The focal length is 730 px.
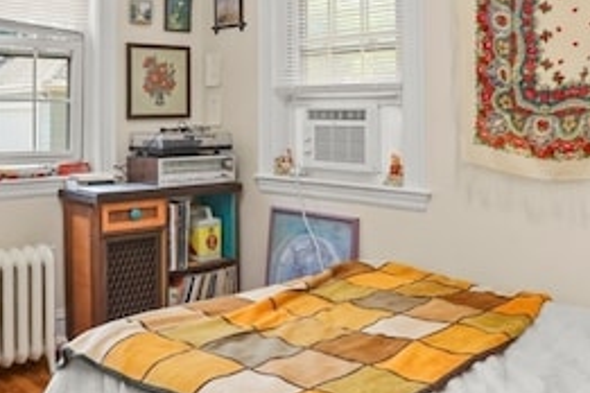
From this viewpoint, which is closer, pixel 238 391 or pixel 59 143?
pixel 238 391

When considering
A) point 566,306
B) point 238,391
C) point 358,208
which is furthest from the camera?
point 358,208

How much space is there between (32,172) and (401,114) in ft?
5.77

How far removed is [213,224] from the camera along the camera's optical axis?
3.74m

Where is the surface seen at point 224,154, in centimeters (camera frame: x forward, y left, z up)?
(372, 37, 22)

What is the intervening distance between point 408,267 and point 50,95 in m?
1.92

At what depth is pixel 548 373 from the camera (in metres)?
1.89

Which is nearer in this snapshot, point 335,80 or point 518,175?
point 518,175

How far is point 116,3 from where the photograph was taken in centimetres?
359

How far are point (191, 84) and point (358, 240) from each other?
134 centimetres

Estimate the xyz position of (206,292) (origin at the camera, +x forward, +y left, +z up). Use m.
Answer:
(3.69, 0.45, -0.47)

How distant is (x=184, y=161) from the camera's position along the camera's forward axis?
355 cm

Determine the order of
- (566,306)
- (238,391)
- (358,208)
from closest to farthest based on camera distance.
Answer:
(238,391)
(566,306)
(358,208)

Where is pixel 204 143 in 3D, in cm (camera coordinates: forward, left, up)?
(365, 46, 27)

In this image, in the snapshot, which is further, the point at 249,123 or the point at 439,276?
the point at 249,123

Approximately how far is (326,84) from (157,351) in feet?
5.95

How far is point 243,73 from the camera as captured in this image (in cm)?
374

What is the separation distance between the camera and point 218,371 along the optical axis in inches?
70.6

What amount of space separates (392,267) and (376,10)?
1.14 metres

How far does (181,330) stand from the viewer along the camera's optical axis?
2092mm

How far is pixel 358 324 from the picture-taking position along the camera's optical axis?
2.24 meters

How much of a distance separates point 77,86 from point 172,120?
547 millimetres

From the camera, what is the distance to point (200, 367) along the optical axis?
1.81m
